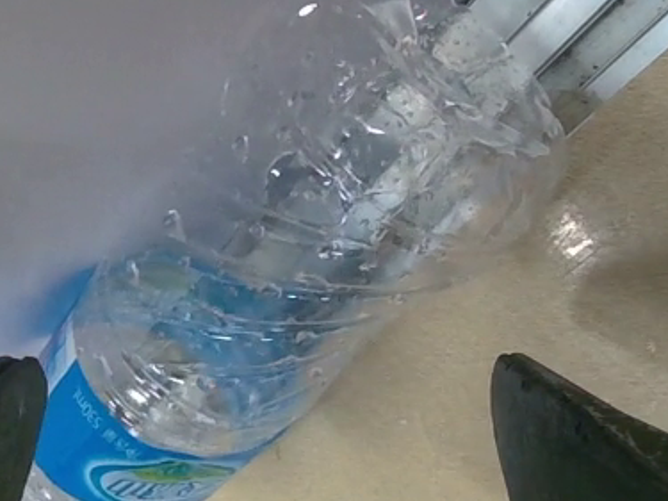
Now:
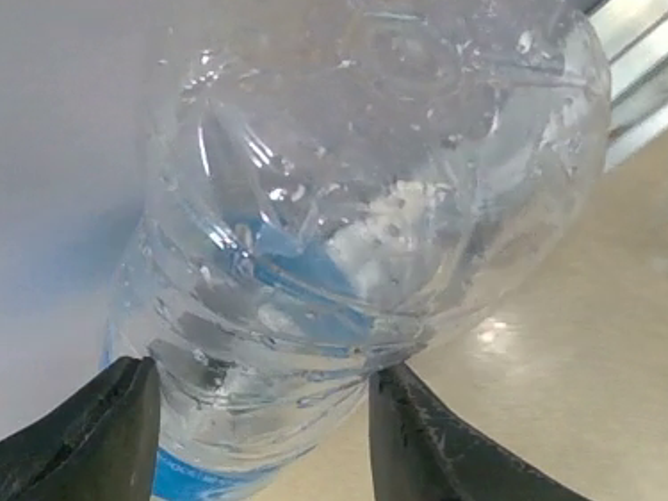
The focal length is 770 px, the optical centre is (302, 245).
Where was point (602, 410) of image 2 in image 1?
out of view
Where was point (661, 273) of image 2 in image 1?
out of view
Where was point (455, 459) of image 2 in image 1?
on the gripper
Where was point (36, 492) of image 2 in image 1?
on the gripper
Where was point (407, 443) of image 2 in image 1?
on the gripper
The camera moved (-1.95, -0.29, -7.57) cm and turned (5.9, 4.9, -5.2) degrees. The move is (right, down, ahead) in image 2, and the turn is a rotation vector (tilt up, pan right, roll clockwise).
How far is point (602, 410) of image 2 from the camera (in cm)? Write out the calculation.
Same point in image 1: out of view, so can't triangulate
Depth ≈ 22.6 cm
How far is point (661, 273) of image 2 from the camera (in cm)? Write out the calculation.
Same point in image 1: out of view, so can't triangulate
Depth ≈ 21.1 cm
